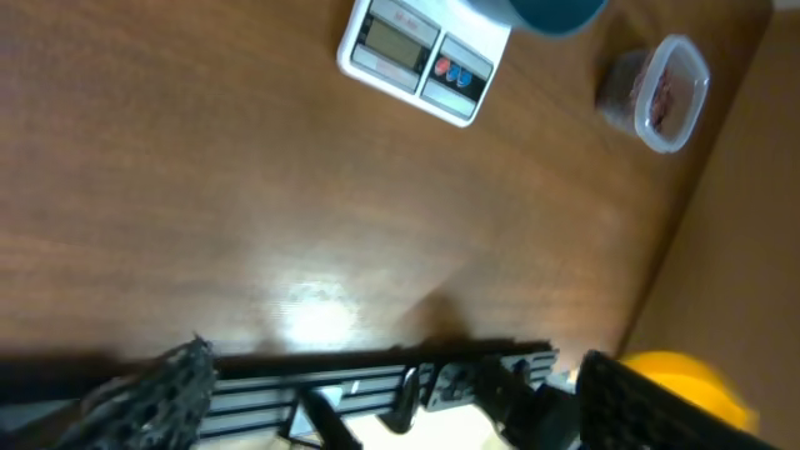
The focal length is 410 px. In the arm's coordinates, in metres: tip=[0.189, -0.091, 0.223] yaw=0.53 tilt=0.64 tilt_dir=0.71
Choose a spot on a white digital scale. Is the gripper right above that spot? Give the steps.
White digital scale: at (420, 48)
Where the gripper would land: (193, 177)
Error right in the image ≈ 0.178 m
Error up in the image ≈ 0.088 m
Image right, in the arm's axes = (cos(yaw), sin(yaw)) = (cos(0.53), sin(0.53)) = (0.863, 0.506)
Image up, in the arm's axes = (-sin(yaw), cos(yaw)) = (-0.506, 0.863)
Move = error right * image right + error up * image up = 0.178 * (0.863, 0.506) + 0.088 * (-0.506, 0.863) = (0.109, 0.166) m
Target = tip + move = (0.189, -0.091) + (0.109, 0.166) = (0.298, 0.075) m
Length of the move = sqrt(0.109^2 + 0.166^2) = 0.199 m
Lined up (within 0.02 m)? 0.199 >= 0.02, so no
